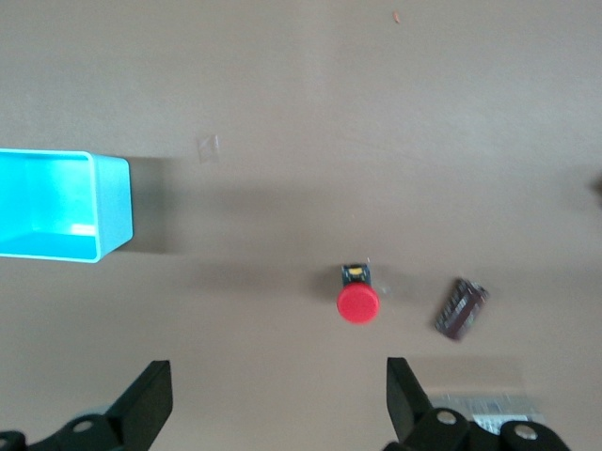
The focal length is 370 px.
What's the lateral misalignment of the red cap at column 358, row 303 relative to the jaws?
60 millimeters to the right.
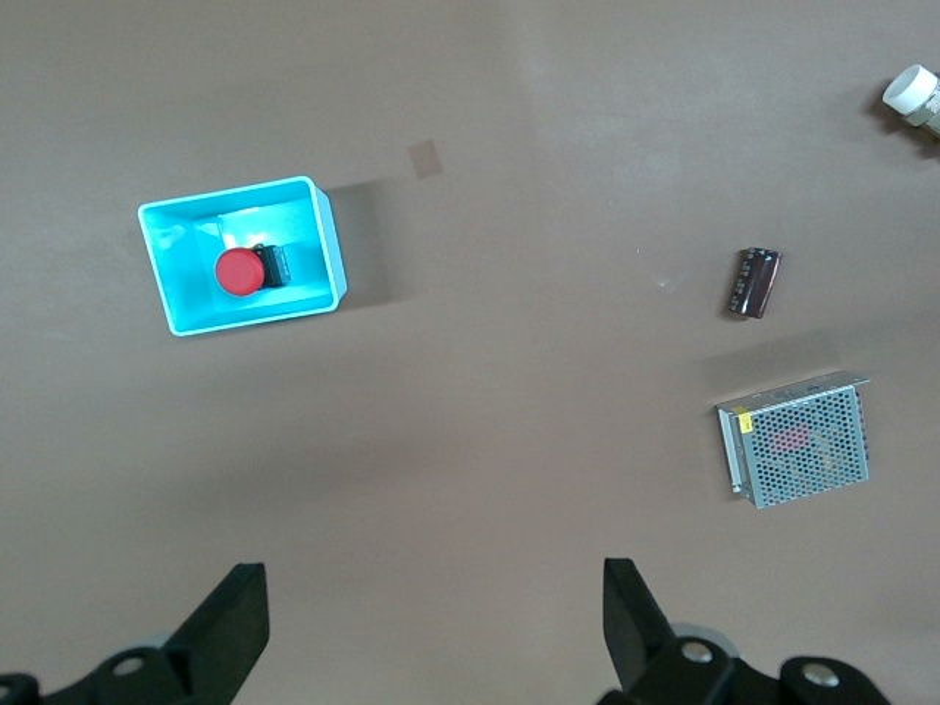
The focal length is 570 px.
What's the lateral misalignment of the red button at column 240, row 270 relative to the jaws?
176 millimeters to the left.
